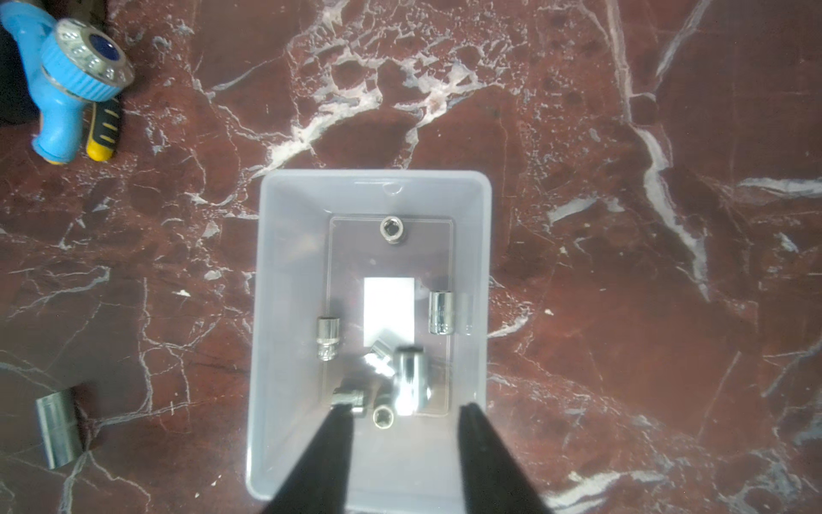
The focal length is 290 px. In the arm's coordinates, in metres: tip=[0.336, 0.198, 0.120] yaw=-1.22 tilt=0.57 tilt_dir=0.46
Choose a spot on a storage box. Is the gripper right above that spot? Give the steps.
Storage box: at (275, 312)
Where the gripper would land: (415, 353)
Gap right in the image ~ -0.071 m
Gap up in the image ~ 0.028 m
Image right, in the arm's axes = (cos(yaw), sin(yaw)) = (cos(-1.22), sin(-1.22)) = (0.344, -0.939)
Image up, in the arm's axes = (-sin(yaw), cos(yaw)) = (0.939, 0.344)
Move = gap right * image right + gap up * image up = -0.071 * (0.344, -0.939) + 0.028 * (0.939, 0.344) = (0.002, 0.076) m
Target = tip + move = (0.336, 0.198) + (0.002, 0.076) = (0.338, 0.274) m
Length of the move = sqrt(0.002**2 + 0.076**2) = 0.076 m
Lined up (within 0.02 m)? 0.076 >= 0.02, so no
